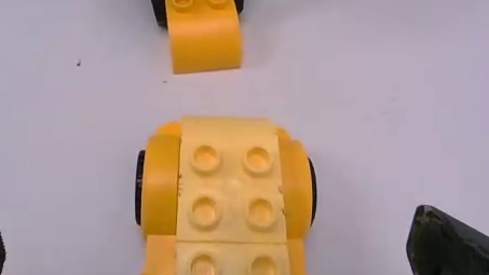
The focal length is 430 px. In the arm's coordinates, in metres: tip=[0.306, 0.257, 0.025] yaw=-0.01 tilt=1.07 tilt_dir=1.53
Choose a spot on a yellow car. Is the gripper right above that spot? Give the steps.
Yellow car: pixel (227, 186)
Where the gripper would land: (199, 258)
Error right in the image ≈ 0.008 m
Error up in the image ≈ 0.020 m
Image right, in the arm's axes = (cos(yaw), sin(yaw)) = (cos(-0.01), sin(-0.01)) = (1.000, -0.010)
Image up, in the arm's axes = (-sin(yaw), cos(yaw)) = (0.010, 1.000)
Move = error right × image right + error up × image up = 0.008 × (1.000, -0.010) + 0.020 × (0.010, 1.000) = (0.008, 0.020) m
Target = tip + move = (0.306, 0.257) + (0.008, 0.020) = (0.314, 0.277) m
Length of the move = √(0.008² + 0.020²) = 0.022 m
Lined up (within 0.02 m)? 0.022 ≥ 0.02, so no
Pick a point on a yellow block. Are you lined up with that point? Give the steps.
Yellow block: pixel (201, 7)
Where the gripper would land: (199, 258)
Error right in the image ≈ 0.001 m
Error up in the image ≈ 0.111 m
Image right, in the arm's axes = (cos(yaw), sin(yaw)) = (cos(-0.01), sin(-0.01)) = (1.000, -0.010)
Image up, in the arm's axes = (-sin(yaw), cos(yaw)) = (0.010, 1.000)
Move = error right × image right + error up × image up = 0.001 × (1.000, -0.010) + 0.111 × (0.010, 1.000) = (0.002, 0.111) m
Target = tip + move = (0.306, 0.257) + (0.002, 0.111) = (0.308, 0.368) m
Length of the move = √(0.002² + 0.111²) = 0.111 m
Lined up (within 0.02 m)? 0.111 ≥ 0.02, so no
